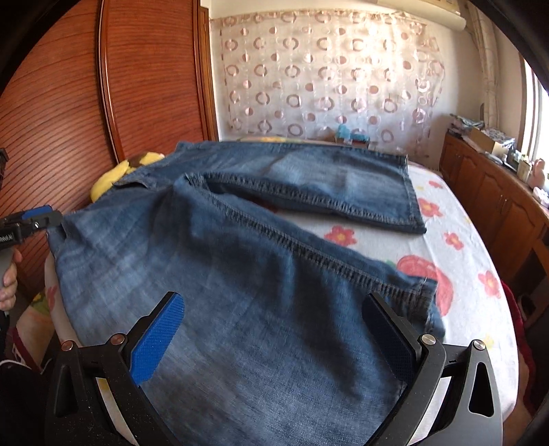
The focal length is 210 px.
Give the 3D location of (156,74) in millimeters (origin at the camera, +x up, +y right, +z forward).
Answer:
(874, -617, 791)

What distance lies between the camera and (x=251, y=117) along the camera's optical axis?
2.079 meters

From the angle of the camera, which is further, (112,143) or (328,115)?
(328,115)

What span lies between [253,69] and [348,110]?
1054mm

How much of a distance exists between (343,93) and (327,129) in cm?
42.5

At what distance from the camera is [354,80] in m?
1.526

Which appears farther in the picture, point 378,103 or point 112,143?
point 378,103

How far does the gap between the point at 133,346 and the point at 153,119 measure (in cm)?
122.4

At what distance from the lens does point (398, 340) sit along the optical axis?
0.233 feet

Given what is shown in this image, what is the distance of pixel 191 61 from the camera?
974 mm

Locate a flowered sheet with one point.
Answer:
(456,261)

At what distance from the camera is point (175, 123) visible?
3.511 feet

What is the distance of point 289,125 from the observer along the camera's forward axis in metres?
2.014

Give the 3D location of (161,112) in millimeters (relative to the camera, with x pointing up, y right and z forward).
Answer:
(689, -609, 939)

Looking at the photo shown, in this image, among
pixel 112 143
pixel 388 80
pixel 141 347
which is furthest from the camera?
pixel 388 80

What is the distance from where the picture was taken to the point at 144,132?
883 millimetres

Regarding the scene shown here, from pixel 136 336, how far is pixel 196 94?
1517 millimetres

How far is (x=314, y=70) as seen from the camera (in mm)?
1582
